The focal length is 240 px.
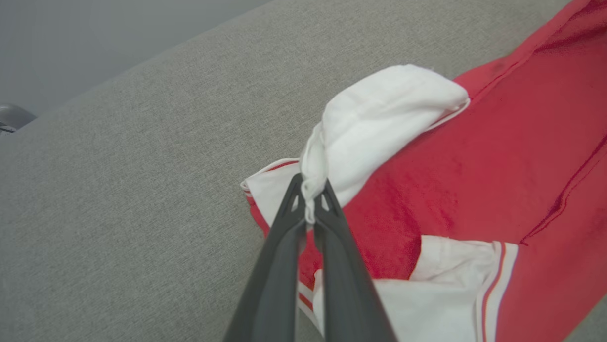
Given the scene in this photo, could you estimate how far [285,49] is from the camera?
24.6 cm

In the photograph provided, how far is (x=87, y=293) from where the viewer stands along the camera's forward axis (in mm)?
173

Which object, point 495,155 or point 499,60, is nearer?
point 495,155

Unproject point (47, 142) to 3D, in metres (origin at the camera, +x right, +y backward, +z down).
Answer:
(-0.258, -0.227, -0.029)

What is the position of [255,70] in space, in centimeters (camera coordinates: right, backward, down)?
(-4.8, -23.8, -10.2)

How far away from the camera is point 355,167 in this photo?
11.7cm

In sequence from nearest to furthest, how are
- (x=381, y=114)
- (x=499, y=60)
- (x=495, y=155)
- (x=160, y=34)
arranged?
(x=381, y=114)
(x=495, y=155)
(x=499, y=60)
(x=160, y=34)

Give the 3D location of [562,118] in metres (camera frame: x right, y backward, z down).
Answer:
(0.233, -0.206, -0.047)

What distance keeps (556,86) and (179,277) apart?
36.8 cm

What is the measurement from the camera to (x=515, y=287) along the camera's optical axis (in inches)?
6.29

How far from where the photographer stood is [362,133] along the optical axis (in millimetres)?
121

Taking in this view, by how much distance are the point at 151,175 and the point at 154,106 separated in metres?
0.075

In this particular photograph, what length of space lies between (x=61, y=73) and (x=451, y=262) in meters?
0.641

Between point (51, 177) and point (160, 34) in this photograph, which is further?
point (160, 34)

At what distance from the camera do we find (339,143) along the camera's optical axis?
0.117m

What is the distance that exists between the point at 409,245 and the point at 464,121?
12.0 cm

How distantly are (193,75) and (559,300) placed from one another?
355 millimetres

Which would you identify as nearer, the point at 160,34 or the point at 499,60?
the point at 499,60

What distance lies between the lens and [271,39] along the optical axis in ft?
0.838

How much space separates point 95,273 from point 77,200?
67 mm

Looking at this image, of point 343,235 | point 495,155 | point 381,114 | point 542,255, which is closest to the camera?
point 343,235

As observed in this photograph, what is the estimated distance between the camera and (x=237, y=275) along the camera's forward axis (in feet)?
0.568

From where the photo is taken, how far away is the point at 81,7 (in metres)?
0.342
